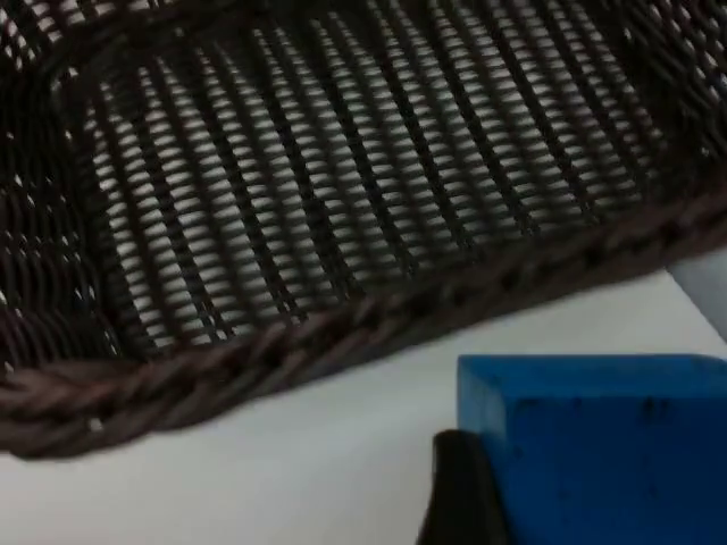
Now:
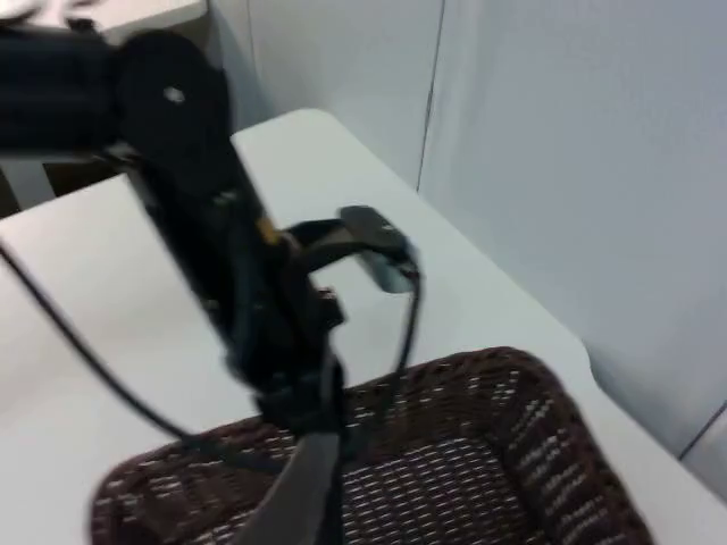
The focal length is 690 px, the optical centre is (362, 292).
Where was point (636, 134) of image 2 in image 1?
out of view
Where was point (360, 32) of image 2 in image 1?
out of view
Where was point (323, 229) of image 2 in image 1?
moved
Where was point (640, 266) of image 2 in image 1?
out of view
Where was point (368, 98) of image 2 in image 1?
out of view
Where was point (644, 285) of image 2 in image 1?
out of view
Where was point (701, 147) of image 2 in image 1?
out of view
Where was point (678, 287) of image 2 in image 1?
out of view
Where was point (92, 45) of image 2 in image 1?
moved
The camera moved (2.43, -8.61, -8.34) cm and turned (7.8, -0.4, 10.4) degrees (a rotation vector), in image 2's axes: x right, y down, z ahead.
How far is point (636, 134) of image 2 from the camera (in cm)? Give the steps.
In image 1: out of view, so can't triangulate
Depth: about 52.2 cm
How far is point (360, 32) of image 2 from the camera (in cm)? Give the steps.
In image 1: out of view, so can't triangulate
Depth: about 76.7 cm
